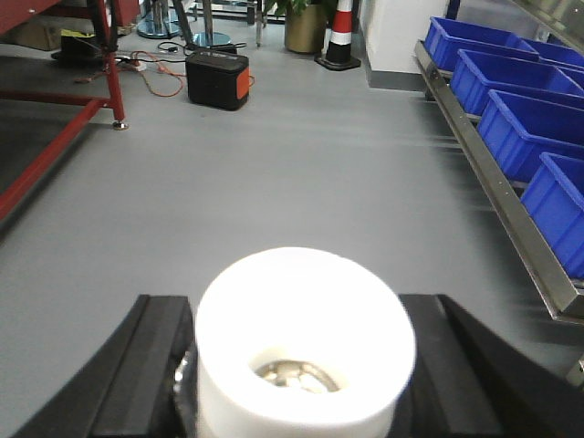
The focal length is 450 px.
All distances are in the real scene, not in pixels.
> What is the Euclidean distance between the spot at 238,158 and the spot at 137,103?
Approximately 78 cm
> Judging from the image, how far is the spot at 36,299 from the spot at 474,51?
Approximately 201 cm
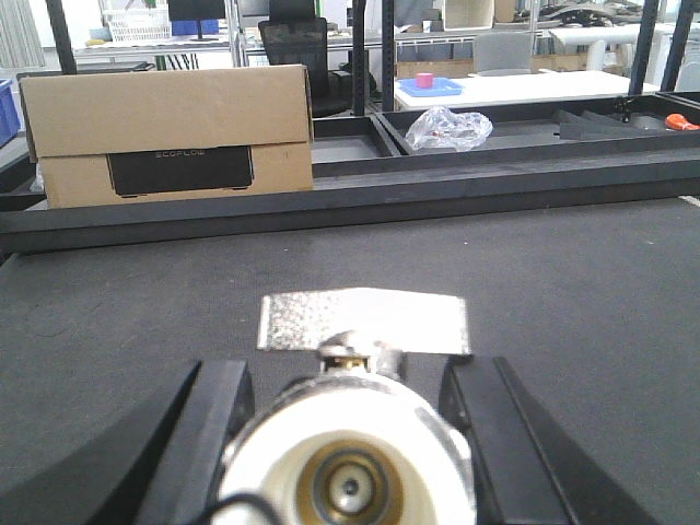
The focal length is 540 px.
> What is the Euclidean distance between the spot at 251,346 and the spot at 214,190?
Approximately 36 cm
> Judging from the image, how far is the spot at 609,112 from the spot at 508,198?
Approximately 123 cm
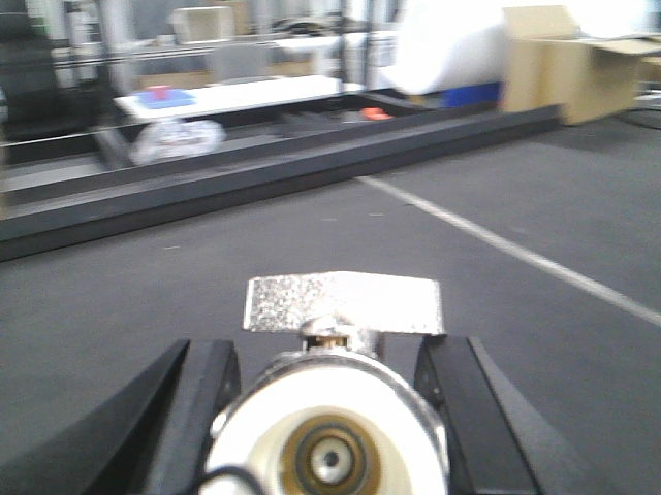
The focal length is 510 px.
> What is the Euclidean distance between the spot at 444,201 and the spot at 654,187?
Approximately 48 cm
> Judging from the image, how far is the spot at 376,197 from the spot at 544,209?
Approximately 34 cm
